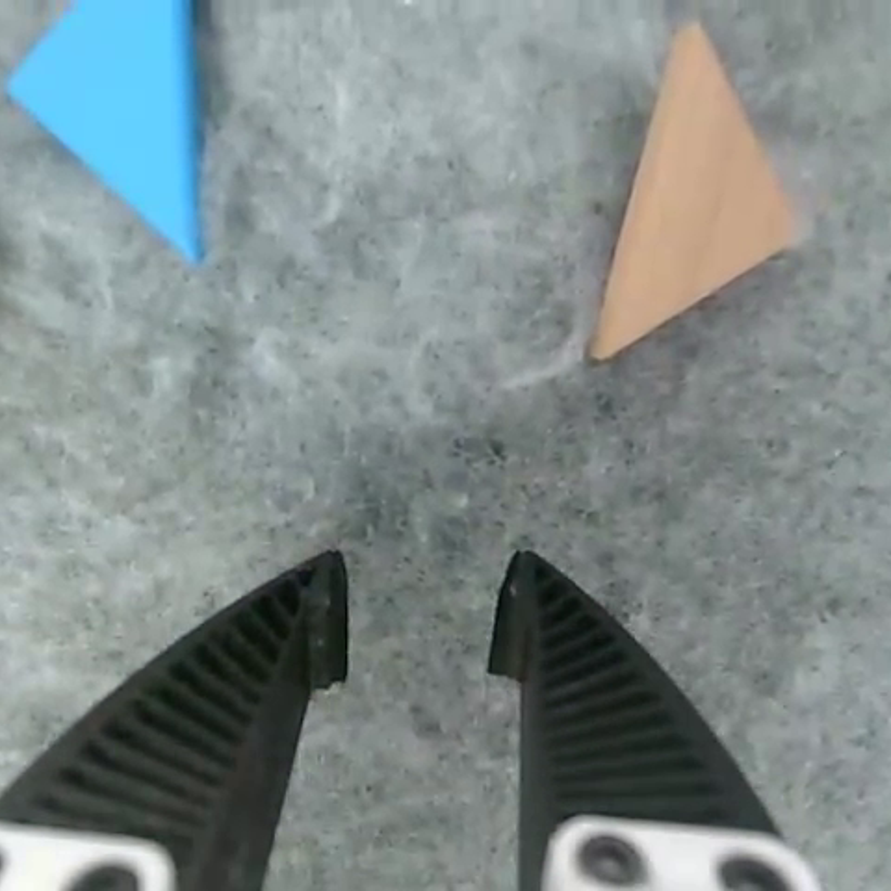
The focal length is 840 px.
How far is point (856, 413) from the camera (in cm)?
13.9
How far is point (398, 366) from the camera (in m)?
0.13
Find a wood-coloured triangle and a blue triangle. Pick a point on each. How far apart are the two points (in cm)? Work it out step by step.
Wood-coloured triangle: at (700, 193), depth ≈ 12.2 cm
Blue triangle: at (123, 103), depth ≈ 11.7 cm
Gap in the image plane ≈ 8.2 cm
Depth gap = 12.2 − 11.7 = 0.5 cm
Straight-line distance = √(gap in the image plane² + depth gap²) = √(8.2² + 0.5²) = 8.2 cm
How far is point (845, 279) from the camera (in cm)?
13.6
